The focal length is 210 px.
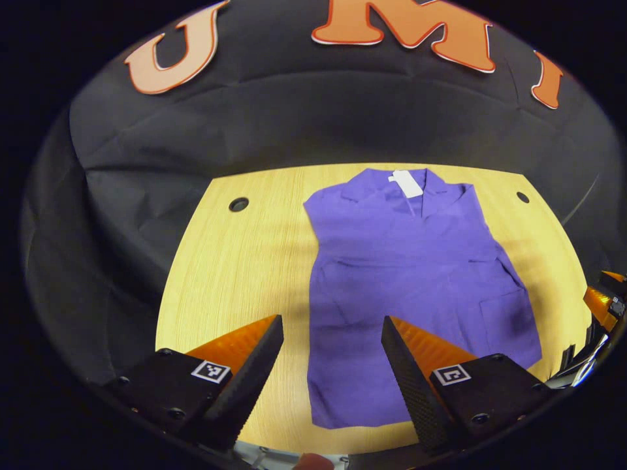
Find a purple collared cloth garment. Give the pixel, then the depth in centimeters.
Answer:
[411,287], 32.5 centimeters

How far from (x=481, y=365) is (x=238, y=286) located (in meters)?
0.405

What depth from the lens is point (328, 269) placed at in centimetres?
37.7

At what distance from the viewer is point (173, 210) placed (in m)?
0.666

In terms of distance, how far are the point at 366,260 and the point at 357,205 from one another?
165 millimetres

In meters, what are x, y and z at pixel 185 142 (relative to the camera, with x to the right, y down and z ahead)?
(-0.361, -0.290, 0.448)

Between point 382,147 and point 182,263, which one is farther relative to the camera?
point 382,147

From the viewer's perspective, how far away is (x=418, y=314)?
292 millimetres

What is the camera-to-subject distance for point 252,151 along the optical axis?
52.8cm

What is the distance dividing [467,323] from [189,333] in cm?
52.8

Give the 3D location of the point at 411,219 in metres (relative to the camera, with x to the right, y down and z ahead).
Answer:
(0.215, -0.040, 0.425)

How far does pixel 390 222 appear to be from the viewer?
1.406ft

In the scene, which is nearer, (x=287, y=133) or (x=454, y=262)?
(x=454, y=262)

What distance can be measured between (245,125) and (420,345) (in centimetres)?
56.1

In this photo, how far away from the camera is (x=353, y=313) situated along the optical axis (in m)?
0.316

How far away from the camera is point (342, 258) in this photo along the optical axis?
387 mm

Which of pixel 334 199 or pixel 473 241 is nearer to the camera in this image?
pixel 473 241

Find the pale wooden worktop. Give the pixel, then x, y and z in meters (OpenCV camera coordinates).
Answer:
(240, 274), at (-0.151, 0.091, 0.404)

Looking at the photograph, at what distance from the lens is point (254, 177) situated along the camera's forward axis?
0.619 m
